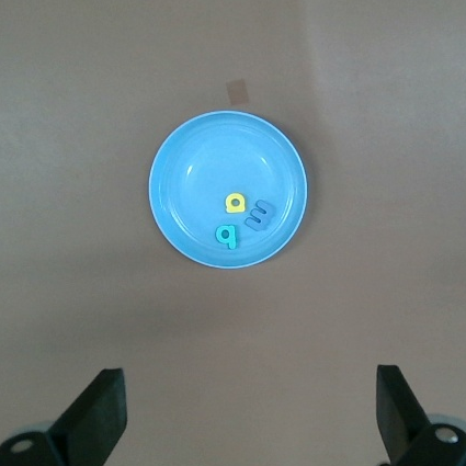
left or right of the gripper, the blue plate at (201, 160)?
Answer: Left.
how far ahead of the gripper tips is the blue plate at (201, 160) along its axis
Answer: About 39.0 cm.
